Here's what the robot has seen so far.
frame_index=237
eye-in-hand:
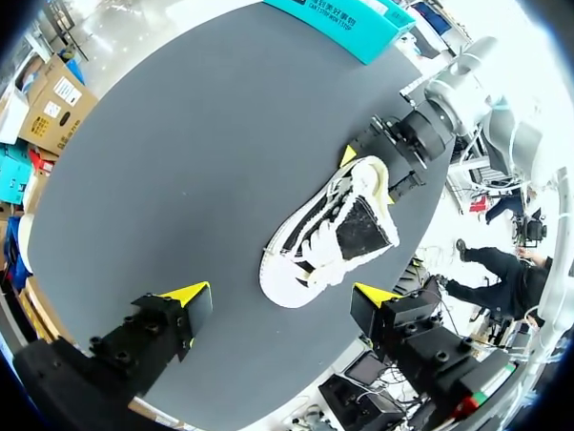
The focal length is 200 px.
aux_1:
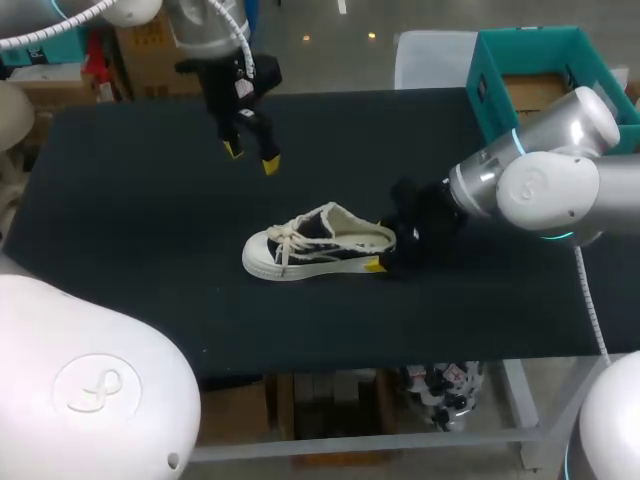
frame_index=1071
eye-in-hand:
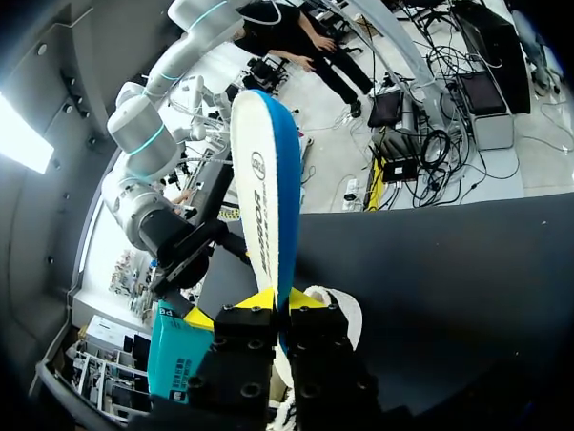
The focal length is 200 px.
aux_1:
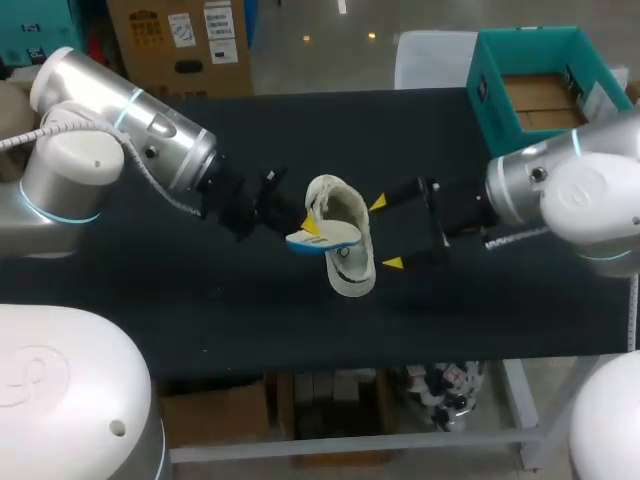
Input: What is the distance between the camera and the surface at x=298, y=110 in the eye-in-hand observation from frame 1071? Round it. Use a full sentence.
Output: The distance between the camera and the surface at x=298, y=110 in the eye-in-hand observation from frame 1071 comes out to 280 centimetres.
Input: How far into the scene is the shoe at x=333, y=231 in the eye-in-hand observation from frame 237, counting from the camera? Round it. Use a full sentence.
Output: The distance from the camera to the shoe at x=333, y=231 in the eye-in-hand observation from frame 237 is 21 centimetres.
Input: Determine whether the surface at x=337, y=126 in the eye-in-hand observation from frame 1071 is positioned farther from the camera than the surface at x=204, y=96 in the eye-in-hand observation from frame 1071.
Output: yes
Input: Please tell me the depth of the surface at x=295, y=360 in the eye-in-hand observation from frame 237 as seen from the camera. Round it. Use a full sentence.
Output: The surface at x=295, y=360 in the eye-in-hand observation from frame 237 has a depth from the camera of 29 centimetres.
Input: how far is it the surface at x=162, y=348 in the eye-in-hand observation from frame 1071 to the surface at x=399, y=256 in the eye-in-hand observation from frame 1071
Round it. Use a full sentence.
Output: In the real scene, the surface at x=162, y=348 in the eye-in-hand observation from frame 1071 and the surface at x=399, y=256 in the eye-in-hand observation from frame 1071 are separated by 53 centimetres, point to point.
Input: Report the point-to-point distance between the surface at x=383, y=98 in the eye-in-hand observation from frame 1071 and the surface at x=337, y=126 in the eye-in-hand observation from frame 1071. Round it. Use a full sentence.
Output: A straight line from the surface at x=383, y=98 in the eye-in-hand observation from frame 1071 to the surface at x=337, y=126 in the eye-in-hand observation from frame 1071 would be 98 centimetres long.
